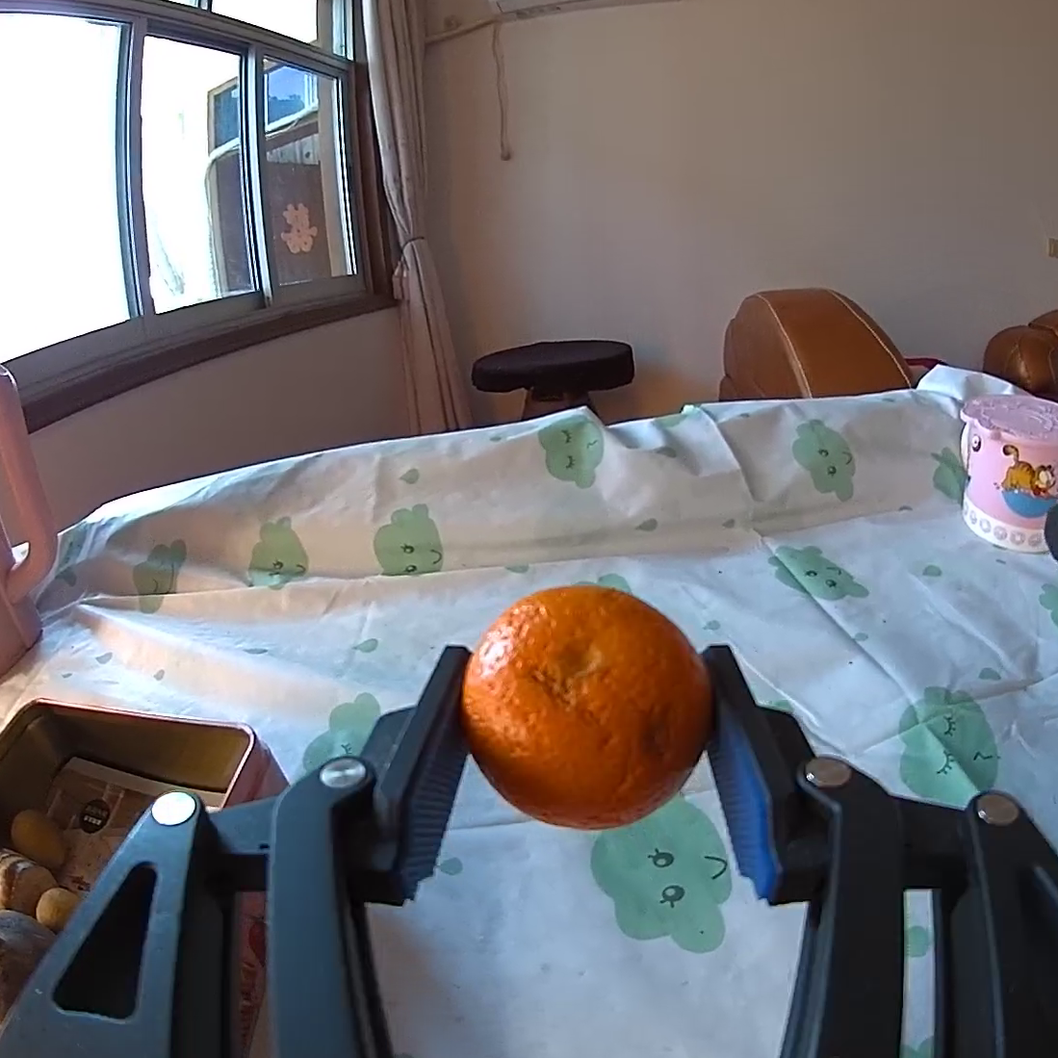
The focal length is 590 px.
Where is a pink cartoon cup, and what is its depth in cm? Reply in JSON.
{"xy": [1022, 446], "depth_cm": 28.5}
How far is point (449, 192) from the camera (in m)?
2.253
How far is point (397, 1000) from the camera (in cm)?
11.9
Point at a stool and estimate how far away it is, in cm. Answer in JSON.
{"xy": [556, 372], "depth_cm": 197.4}
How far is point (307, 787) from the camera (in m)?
0.070
